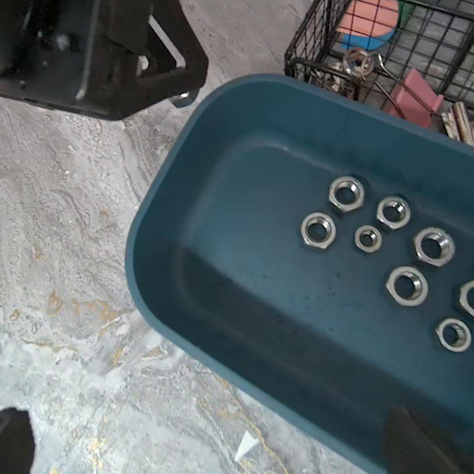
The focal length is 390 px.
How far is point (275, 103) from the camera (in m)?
0.266
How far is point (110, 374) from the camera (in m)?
0.281
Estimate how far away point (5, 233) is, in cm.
32.8
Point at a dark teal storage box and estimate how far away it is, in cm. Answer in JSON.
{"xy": [281, 314], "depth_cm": 26.8}
